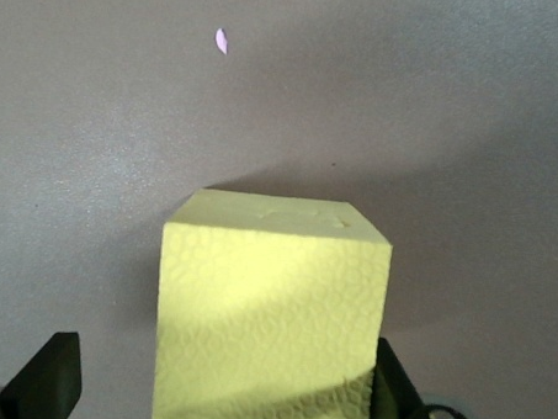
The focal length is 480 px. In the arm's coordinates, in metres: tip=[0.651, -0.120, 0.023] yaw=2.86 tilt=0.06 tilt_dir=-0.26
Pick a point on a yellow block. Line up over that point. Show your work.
Yellow block: at (274, 282)
Where the gripper would land: (221, 360)
Gap right in the picture: about 0.019 m
Gap up in the picture: about 0.038 m
Picture right, in the arm's axes = (cos(yaw), sin(yaw)) = (cos(2.86), sin(2.86)) = (-0.961, 0.278)
Picture up, in the arm's axes = (-sin(yaw), cos(yaw)) = (-0.278, -0.961)
Move = gap right * picture right + gap up * picture up = 0.019 * (-0.961, 0.278) + 0.038 * (-0.278, -0.961) = (-0.029, -0.031) m
New position = tip + move = (0.651, -0.120) + (-0.029, -0.031) = (0.622, -0.151) m
Distance to move = sqrt((-0.029)^2 + (-0.031)^2) = 0.042 m
Already lined up (within 0.02 m)? 0.042 >= 0.02, so no
